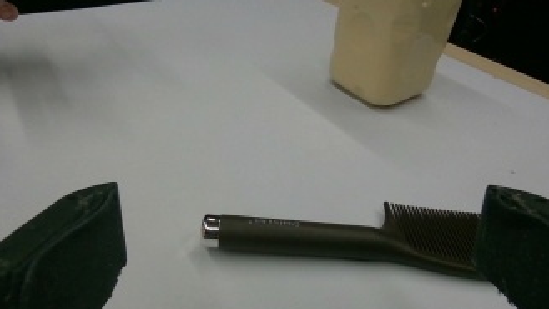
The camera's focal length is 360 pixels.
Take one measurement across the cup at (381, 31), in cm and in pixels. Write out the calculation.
True size ≈ 9.7 cm
Edge pixels: (336, 23), (444, 43)
Size in pixels = √((444 - 336)² + (43 - 23)²) = 110 px
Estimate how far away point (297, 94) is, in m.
0.355
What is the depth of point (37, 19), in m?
0.467
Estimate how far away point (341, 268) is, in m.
0.207
